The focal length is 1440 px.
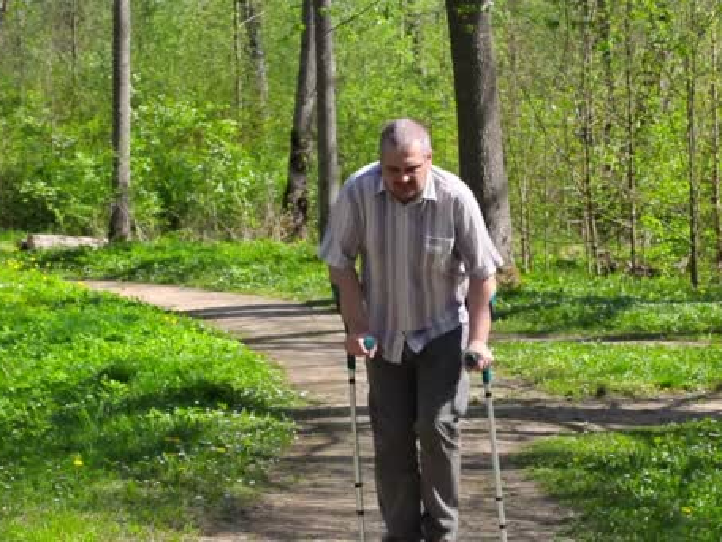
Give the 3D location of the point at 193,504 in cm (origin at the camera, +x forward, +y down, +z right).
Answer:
(817, 132, -94)

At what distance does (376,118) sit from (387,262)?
97.7 ft

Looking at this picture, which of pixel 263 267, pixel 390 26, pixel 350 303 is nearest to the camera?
pixel 350 303

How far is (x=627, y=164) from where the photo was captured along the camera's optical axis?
25.0 metres

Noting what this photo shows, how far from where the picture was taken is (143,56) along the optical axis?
41407 millimetres

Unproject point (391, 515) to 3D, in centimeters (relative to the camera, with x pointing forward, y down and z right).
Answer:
(646, 110, 14)

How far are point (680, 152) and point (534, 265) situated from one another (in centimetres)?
361

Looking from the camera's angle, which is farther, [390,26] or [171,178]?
[390,26]

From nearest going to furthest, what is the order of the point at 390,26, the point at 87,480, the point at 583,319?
the point at 87,480 → the point at 583,319 → the point at 390,26

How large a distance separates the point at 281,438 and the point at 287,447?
0.19 metres

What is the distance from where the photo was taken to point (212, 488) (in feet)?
28.0

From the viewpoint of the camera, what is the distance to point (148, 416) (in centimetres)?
1049

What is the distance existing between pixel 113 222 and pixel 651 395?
59.3 ft

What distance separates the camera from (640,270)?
86.6ft

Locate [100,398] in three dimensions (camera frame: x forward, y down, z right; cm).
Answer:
(1127, 99, -202)

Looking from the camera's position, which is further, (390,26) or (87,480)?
(390,26)

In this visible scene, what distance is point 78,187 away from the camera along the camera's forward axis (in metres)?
29.3

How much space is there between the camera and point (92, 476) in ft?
28.2

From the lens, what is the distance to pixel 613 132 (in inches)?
1006

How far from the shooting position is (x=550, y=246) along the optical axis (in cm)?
2911

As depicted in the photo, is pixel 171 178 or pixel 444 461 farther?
pixel 171 178

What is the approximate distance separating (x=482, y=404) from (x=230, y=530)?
13.9 feet

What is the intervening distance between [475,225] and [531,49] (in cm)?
2079
